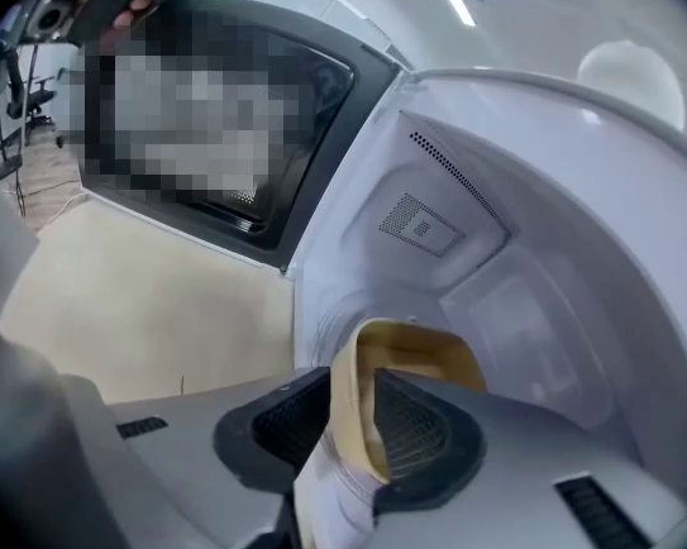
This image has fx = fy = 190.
The distance from the camera to the food container located at 423,344 is 201 mm.
The distance from the camera to the surface at 392,195 is 179 mm.
The distance from the camera to the surface at 418,137 is 127 mm.
The distance from the camera to the surface at 257,197 is 185 mm.
The distance from the camera to the surface at 237,295 is 206 mm.
